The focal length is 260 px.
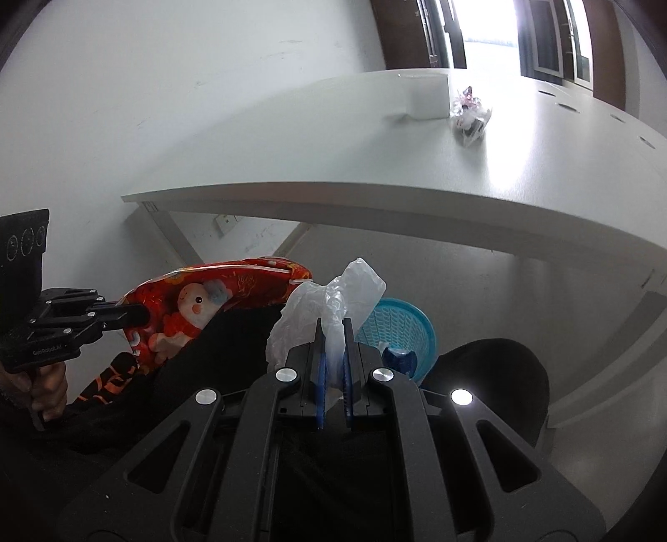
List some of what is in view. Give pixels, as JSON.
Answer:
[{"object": "blue mesh waste basket", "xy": [399, 329]}, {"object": "crumpled clear plastic bag", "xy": [333, 304]}]

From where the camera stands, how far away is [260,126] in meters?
0.474

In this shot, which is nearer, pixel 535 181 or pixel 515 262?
pixel 535 181

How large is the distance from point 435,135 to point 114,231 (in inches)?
33.16

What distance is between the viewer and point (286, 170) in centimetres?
24.2

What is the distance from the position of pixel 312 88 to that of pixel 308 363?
1062mm

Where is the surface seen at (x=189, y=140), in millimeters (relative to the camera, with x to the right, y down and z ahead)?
(-496, -433, 719)

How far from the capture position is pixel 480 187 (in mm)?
152

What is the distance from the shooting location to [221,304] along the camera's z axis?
0.215 meters

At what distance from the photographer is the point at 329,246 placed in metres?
1.280

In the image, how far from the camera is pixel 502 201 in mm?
139

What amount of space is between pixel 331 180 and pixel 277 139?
0.682ft

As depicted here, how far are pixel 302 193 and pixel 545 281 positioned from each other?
110.7 centimetres

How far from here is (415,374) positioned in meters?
0.539

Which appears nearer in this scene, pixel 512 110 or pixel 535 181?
pixel 535 181

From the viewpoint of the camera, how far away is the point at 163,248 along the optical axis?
73.4 centimetres

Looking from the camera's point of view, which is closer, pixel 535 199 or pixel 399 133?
pixel 535 199

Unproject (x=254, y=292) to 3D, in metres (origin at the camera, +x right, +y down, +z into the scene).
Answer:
(-0.070, 0.025, 0.228)
